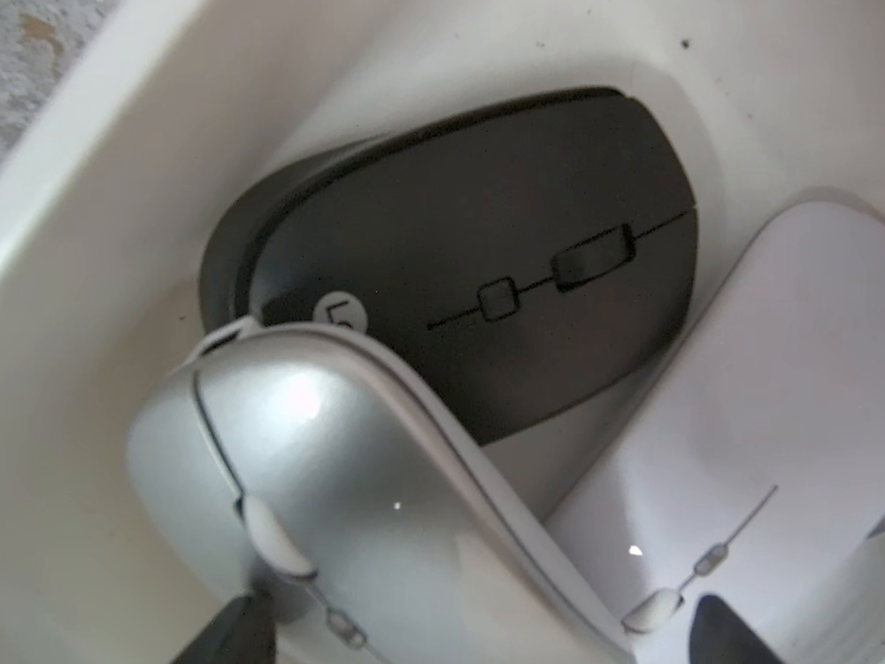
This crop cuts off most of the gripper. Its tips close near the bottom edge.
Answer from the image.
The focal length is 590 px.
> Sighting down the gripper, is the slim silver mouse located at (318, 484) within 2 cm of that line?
No
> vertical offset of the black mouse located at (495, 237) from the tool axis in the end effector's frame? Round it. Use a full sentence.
The TCP, moving up or down in the gripper's own frame to center on the black mouse located at (495, 237), needs to go 5 cm up.
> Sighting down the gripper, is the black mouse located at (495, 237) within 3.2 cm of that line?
No
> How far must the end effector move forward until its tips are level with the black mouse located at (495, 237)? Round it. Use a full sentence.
The black mouse located at (495, 237) lies ahead of the gripper tips, along the gripper axis, by 4 cm.
